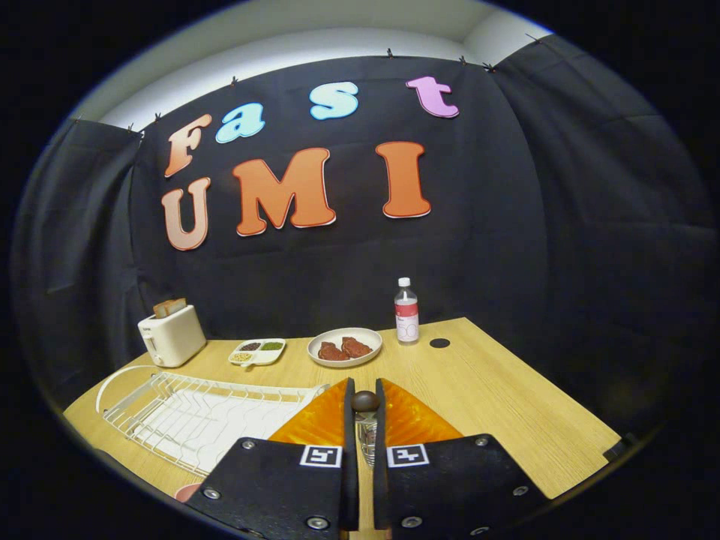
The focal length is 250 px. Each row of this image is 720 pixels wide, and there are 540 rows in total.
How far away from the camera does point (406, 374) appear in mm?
462

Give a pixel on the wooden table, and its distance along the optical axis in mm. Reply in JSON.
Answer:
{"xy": [521, 420], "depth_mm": 243}

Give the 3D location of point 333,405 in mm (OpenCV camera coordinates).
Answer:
(-14, 77, 104)

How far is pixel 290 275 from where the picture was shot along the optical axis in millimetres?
790

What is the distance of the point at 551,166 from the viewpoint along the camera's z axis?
2.087 feet

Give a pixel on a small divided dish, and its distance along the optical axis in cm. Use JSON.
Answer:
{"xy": [257, 351], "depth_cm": 61.5}

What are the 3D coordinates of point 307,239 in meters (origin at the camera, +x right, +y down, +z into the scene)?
(-0.167, -0.113, 0.773)

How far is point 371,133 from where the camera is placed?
0.721 meters

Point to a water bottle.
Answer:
(406, 311)

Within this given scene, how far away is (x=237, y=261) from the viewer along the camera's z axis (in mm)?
787

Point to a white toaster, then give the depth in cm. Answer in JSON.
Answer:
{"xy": [171, 335], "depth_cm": 50.5}

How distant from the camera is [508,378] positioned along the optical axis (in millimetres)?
365

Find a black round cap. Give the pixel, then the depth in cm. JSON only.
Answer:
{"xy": [439, 343], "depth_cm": 58.6}

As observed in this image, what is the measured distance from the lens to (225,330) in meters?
0.822

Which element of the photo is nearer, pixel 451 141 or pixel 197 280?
pixel 451 141

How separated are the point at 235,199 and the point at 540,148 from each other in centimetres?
119.1

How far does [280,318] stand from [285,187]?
20.09 inches

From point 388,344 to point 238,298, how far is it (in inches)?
22.02

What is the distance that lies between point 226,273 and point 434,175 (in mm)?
818

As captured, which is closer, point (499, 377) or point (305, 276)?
point (499, 377)

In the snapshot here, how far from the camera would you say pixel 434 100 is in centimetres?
69.3

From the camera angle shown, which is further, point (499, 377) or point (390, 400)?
point (499, 377)

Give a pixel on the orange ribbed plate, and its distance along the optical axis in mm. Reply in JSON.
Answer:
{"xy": [412, 420], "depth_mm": 87}
